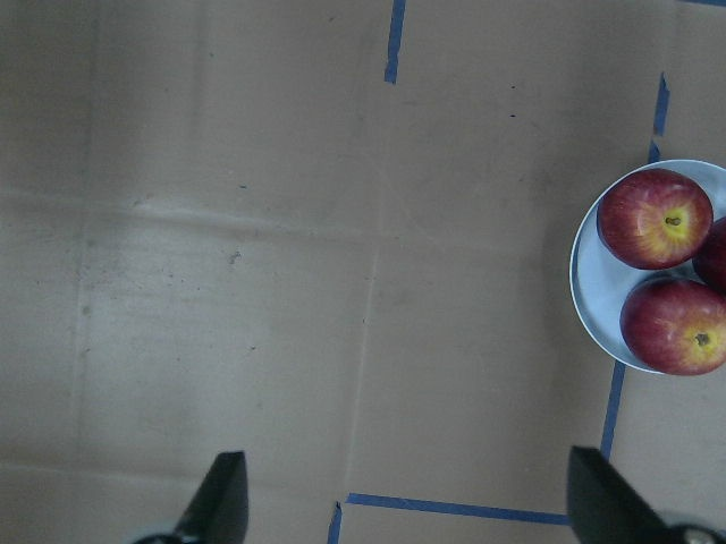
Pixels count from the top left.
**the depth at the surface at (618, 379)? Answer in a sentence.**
The depth is 18.7 inches.

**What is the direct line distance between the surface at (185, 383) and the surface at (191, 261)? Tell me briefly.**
Around 4.3 inches, point to point.

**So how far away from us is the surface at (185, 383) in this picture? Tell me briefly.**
Roughly 18.4 inches from the viewpoint.

